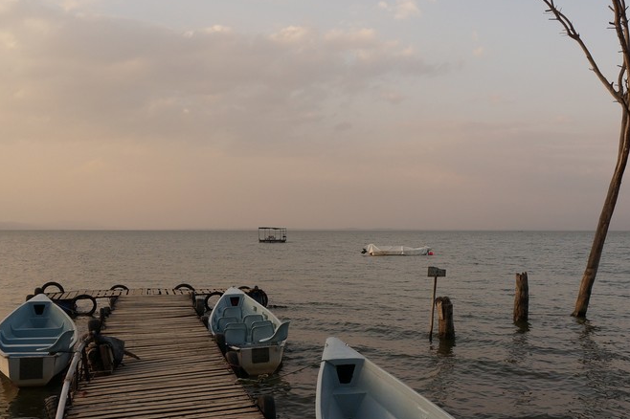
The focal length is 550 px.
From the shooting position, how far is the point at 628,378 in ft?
45.6

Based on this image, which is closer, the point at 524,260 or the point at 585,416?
the point at 585,416

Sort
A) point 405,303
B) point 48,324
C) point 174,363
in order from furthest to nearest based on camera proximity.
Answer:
point 405,303 > point 48,324 > point 174,363

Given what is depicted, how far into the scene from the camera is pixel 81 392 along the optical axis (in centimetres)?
1131

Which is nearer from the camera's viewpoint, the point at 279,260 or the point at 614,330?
the point at 614,330

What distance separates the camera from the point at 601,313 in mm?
23916

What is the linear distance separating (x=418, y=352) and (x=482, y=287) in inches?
781

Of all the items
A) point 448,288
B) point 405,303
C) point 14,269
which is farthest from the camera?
point 14,269

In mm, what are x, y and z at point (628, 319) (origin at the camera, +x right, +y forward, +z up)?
(13860, 22326, -4875)

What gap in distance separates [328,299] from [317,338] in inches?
415

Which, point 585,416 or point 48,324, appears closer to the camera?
point 585,416

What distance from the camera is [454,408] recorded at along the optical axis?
1252 centimetres

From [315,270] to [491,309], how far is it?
28076mm

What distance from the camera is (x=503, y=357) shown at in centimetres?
1700

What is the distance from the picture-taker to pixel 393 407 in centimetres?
988

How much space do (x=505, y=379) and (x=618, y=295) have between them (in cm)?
1968

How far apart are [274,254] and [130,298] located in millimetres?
56403

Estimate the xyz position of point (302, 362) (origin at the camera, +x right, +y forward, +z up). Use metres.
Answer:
(-0.34, 17.70, -4.95)

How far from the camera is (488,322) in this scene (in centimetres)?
2294

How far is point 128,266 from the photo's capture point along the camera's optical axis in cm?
6146

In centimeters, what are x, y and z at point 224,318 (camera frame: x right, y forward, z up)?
(-287, 1876, -367)

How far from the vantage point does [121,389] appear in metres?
11.7

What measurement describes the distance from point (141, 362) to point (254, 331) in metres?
3.24
